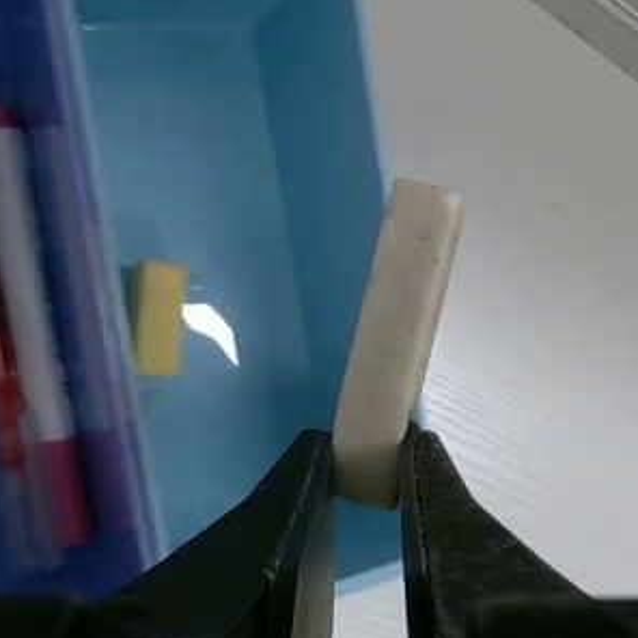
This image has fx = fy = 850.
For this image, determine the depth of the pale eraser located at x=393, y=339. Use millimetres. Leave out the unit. 134
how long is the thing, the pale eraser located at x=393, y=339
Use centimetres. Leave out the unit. 5.3
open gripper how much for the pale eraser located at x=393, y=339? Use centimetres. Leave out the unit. 1.3
